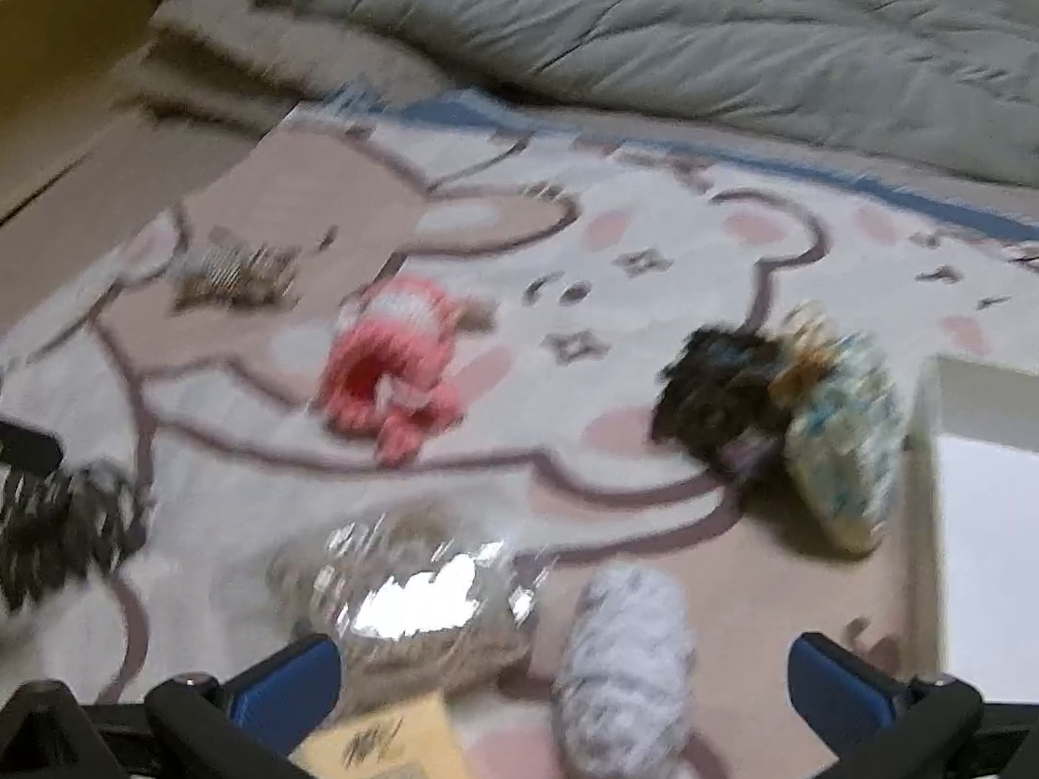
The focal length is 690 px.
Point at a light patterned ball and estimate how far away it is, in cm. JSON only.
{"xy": [844, 446], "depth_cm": 25.1}
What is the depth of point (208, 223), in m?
0.507
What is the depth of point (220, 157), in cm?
66.5
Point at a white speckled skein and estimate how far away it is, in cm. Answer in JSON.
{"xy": [630, 706], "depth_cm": 20.2}
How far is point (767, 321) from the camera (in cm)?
40.5
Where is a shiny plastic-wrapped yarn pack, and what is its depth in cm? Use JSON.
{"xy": [407, 604], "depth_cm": 24.0}
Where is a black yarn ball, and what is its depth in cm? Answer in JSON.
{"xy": [728, 399], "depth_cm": 30.1}
